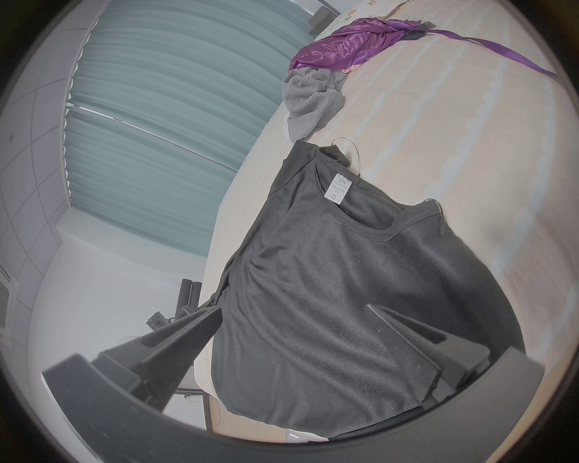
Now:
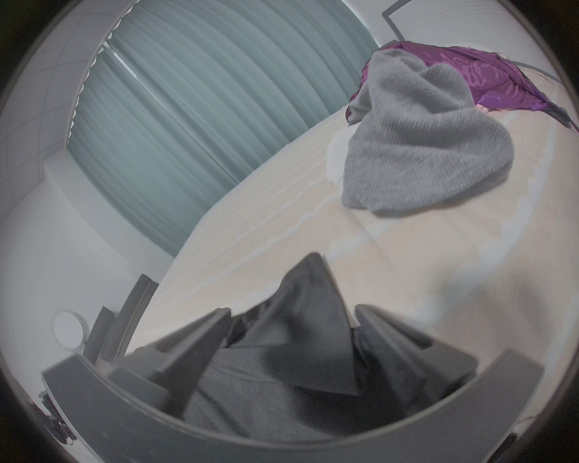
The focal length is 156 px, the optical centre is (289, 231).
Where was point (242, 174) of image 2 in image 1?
[238, 162]
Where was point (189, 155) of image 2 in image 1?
[189, 164]
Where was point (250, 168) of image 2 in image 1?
[242, 155]
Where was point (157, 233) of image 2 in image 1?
[183, 240]
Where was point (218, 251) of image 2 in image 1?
[247, 200]
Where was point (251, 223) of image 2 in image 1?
[260, 177]
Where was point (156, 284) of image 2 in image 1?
[197, 283]
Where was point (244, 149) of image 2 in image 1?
[233, 141]
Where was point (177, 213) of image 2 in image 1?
[195, 216]
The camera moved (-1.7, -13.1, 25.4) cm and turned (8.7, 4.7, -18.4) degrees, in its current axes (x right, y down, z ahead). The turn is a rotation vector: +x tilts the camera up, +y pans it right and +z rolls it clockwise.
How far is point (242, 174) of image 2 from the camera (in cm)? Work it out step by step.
Match in image 1: (238, 162)
Lens distortion: small
Without the rotation = (238, 162) rotated by (-8.7, -4.7, 18.4) degrees = (247, 173)
Disparity in x = 247 − 242 = 5 px, too small to triangulate
Depth ≈ 133.3 cm
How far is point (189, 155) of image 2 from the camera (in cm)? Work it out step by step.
Match in image 1: (189, 164)
Lens distortion: too large to triangulate
Depth ≈ 120.6 cm
